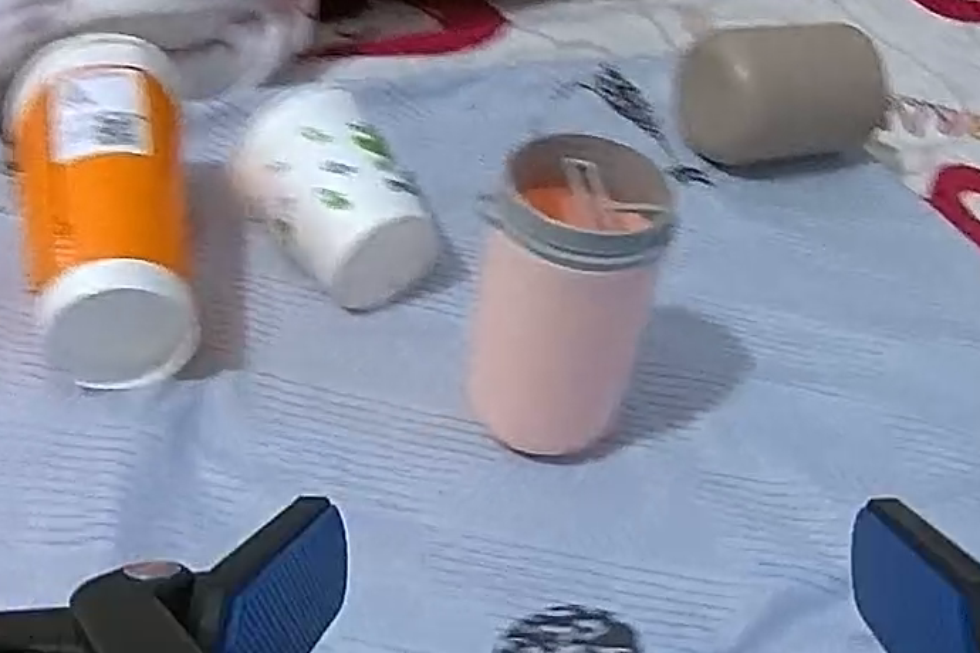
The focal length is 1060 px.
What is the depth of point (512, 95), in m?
0.608
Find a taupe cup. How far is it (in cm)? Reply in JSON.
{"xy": [783, 92], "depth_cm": 56.0}
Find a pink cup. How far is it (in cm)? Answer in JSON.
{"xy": [565, 303], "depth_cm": 35.0}
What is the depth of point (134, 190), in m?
0.379
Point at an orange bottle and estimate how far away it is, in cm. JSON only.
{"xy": [101, 203], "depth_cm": 36.9}
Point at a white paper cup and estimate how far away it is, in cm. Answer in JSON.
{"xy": [338, 213], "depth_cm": 42.2}
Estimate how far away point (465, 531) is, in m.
0.375
